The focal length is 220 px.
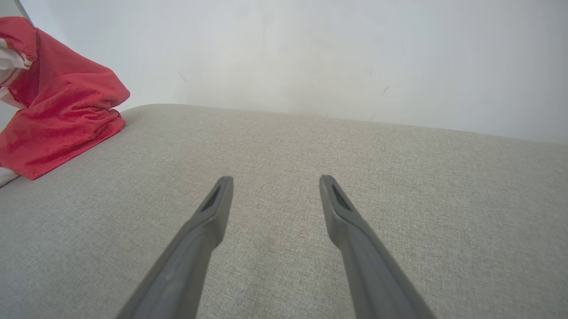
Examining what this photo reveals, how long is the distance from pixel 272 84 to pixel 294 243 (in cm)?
44.8

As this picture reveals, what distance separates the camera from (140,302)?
0.05 metres

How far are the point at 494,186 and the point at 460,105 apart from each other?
264 mm

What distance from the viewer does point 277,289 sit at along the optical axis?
14.7 centimetres

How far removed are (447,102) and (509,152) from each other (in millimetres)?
192

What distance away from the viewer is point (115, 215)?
0.22m

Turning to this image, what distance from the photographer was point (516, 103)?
1.154 ft

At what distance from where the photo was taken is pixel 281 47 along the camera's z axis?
0.48 meters

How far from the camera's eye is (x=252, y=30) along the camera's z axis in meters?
0.49

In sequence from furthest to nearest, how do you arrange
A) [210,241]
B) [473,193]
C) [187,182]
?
[187,182] → [473,193] → [210,241]

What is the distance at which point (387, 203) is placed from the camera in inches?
7.59

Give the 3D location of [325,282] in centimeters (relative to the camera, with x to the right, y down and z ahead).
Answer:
(2.9, 8.4, 14.7)

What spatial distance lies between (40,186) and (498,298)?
495 millimetres

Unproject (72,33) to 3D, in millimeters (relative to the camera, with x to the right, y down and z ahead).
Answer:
(-795, -471, 779)

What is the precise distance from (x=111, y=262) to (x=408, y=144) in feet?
1.08

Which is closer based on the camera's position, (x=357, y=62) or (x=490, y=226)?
(x=490, y=226)

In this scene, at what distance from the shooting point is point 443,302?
0.13 metres

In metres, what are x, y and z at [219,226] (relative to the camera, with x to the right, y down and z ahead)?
(-0.025, 0.027, 0.086)

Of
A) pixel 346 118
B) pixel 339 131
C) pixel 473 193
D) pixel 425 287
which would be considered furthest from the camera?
pixel 346 118

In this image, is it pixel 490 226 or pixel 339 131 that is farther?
pixel 339 131

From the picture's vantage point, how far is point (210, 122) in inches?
14.83

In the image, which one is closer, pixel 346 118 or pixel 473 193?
pixel 473 193

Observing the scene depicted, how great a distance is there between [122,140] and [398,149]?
1.366 ft
